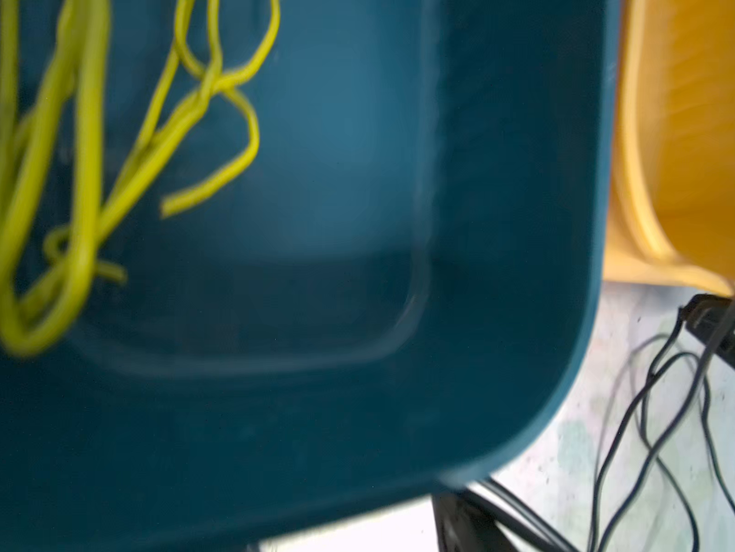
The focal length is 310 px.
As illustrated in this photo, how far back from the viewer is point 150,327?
9.5 centimetres

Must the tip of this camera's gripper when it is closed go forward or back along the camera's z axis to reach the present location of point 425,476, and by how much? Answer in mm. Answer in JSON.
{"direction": "back", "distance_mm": 22}

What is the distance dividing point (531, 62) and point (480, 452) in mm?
116

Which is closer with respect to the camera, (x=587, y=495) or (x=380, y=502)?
(x=380, y=502)

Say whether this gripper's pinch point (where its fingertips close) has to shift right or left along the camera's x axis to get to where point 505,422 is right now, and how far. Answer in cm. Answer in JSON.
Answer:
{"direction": "right", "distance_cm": 4.6}

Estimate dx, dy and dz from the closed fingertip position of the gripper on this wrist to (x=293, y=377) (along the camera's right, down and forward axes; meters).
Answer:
(-0.019, -0.022, 0.022)

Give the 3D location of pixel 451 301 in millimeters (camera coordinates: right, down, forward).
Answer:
(33, 11, 128)

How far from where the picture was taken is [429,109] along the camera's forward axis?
145 mm

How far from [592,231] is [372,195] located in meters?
0.075

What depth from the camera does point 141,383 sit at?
9.1cm

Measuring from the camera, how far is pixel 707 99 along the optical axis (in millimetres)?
215

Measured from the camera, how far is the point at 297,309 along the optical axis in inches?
4.63

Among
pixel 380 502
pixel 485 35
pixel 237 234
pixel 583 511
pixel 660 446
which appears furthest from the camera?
pixel 660 446

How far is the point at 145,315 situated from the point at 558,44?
15.3 cm

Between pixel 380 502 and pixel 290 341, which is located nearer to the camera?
pixel 380 502

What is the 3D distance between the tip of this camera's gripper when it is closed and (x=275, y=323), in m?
0.054

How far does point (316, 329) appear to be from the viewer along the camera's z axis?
121 mm

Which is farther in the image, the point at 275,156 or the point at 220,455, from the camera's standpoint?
the point at 275,156

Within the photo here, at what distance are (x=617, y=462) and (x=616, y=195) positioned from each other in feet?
0.613

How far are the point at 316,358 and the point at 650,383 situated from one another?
25.5 centimetres

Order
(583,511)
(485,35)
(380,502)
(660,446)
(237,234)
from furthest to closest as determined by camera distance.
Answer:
(660,446), (583,511), (485,35), (237,234), (380,502)

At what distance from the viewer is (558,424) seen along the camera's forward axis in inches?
7.61

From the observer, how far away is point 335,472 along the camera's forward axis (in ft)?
0.213

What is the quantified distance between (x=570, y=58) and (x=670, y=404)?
27.4 centimetres

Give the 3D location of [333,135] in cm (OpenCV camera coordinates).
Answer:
(-1.4, -5.1, 12.6)

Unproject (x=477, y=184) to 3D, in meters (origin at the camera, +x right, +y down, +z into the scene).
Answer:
(0.042, -0.032, 0.128)

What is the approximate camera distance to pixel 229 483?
0.058 meters
